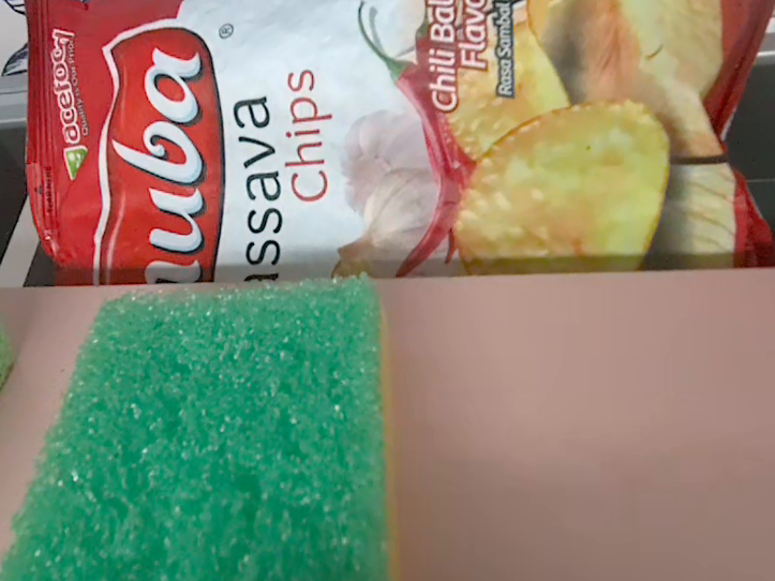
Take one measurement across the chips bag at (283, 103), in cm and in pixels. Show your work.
True size ≈ 25.3 cm
Endpoints: (28, 113), (743, 86)
Apparent size = √((743 − 28)² + (113 − 86)²) = 716 px
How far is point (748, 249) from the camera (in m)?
0.215
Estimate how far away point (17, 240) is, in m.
0.340
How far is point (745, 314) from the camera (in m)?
0.170
